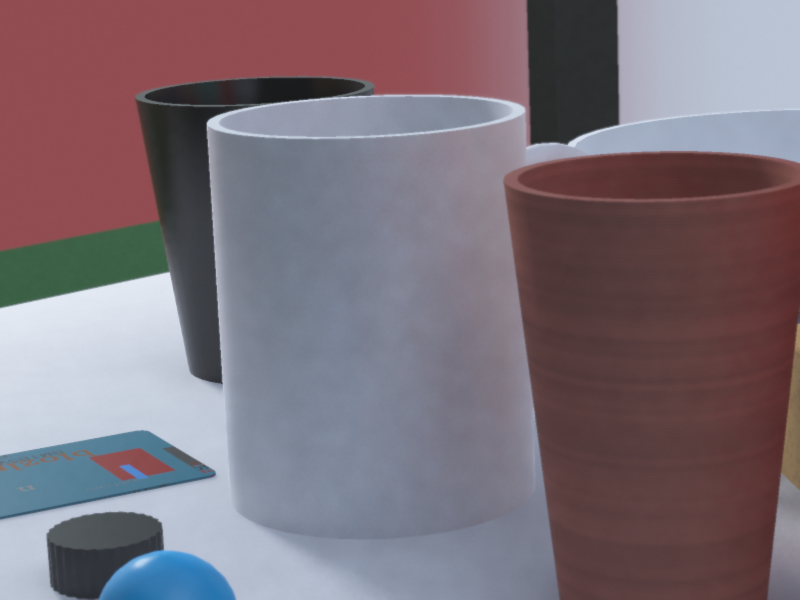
Tell me the distance from the camera to pixel (154, 123).
It's about 64.2 cm away.

Is the cup @ (659, 364) nearer the camera than pixel (452, 165) is? Reply YES or NO.
YES

How much more remote from the camera is pixel (208, 289) than pixel (465, 335)?
That's about 14.7 cm.

